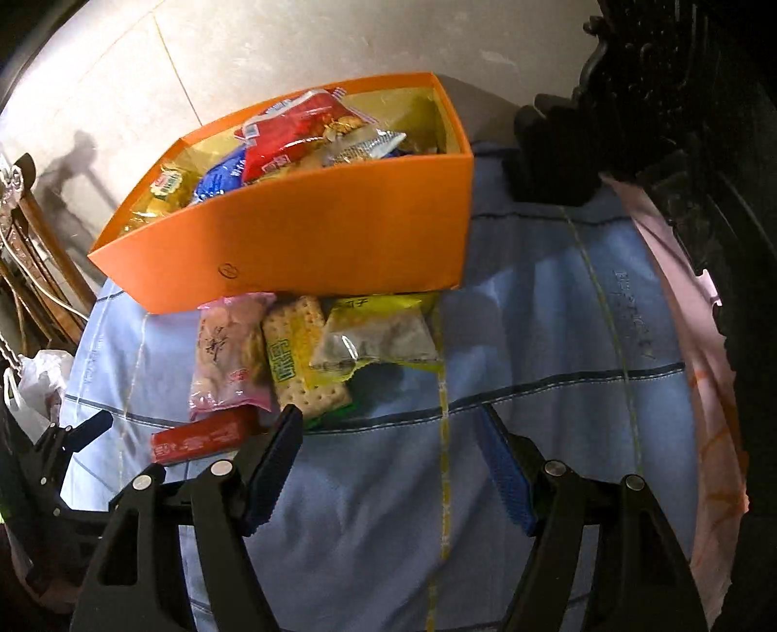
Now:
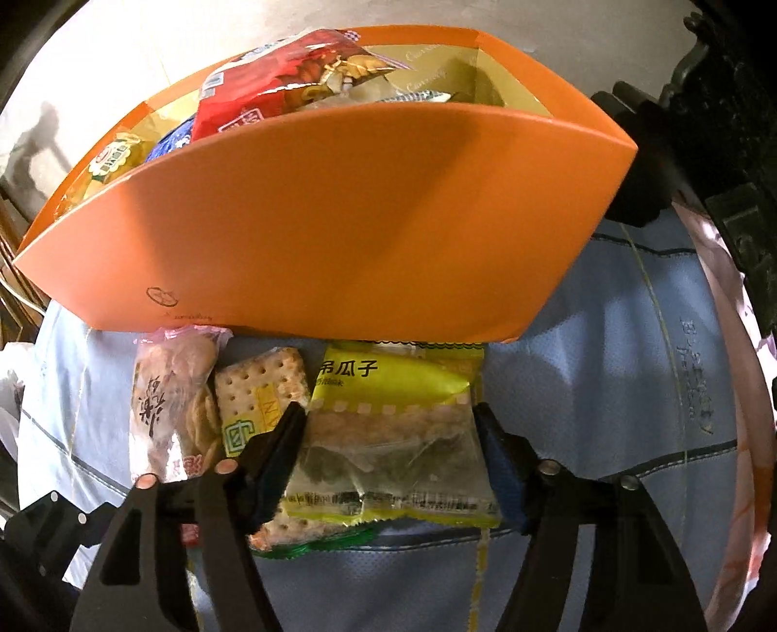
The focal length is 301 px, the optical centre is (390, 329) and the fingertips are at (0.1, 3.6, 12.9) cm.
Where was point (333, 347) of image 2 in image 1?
[341, 298]
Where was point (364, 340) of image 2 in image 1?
[360, 294]
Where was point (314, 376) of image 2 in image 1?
[328, 310]
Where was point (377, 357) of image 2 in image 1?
[365, 294]
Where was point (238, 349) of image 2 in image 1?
[277, 307]
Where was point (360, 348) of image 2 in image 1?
[358, 297]
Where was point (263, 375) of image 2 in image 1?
[294, 313]
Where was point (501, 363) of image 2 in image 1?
[453, 300]
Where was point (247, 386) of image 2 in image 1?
[284, 320]
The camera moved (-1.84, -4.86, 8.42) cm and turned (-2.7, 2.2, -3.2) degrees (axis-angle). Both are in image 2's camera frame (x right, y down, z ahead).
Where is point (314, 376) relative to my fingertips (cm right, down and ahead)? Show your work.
Same point in image 1: (328, 310)
Lens distortion: small
With the camera's turn undone = (328, 310) rotated by (2.7, -2.2, 3.2) degrees = (317, 292)
Shift in y = 292 − 376 = -84 px
Pixels from centre = 292 − 329 = -37 px
Depth = (focal length × move down − pixels from centre × move ahead) / shift = (301 × (-4.86) − (-37) × 8.42) / (-84) = (-1462.86 − (-311.54)) / (-84) = -1151.32 / (-84) = 13.7 cm
Right of the camera ≈ -3.6 cm
Down from the camera ≈ 2.2 cm
From the fingertips = (right, down, depth) − fingertips = (-3.6, 2.2, 13.7) − (0.1, 3.6, 12.9) = (-3.7, -1.4, 0.8) cm
Between the fingers? maybe
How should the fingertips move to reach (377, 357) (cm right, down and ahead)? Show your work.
Same point in image 1: (365, 294)
Lens distortion: small
With the camera's turn undone = (365, 294) rotated by (2.7, -2.2, 3.2) degrees = (356, 278)
Shift in y = 278 − 357 = -79 px
Pixels from centre = 278 − 329 = -51 px
Depth = (focal length × move down − pixels from centre × move ahead) / shift = (301 × (-4.86) − (-51) × 8.42) / (-79) = (-1462.86 − (-429.42)) / (-79) = -1033.44 / (-79) = 13.1 cm
Right of the camera = (x − centre x) × depth / focal length = (377 − 390) × 13.1 / 301 = -0.6 cm
Down from the camera = (y − centre y) × depth / focal length = (357 − 329) × 13.1 / 301 = 1.2 cm
From the fingertips = (right, down, depth) − fingertips = (-0.6, 1.2, 13.1) − (0.1, 3.6, 12.9) = (-0.7, -2.4, 0.2) cm
Between the fingers? no
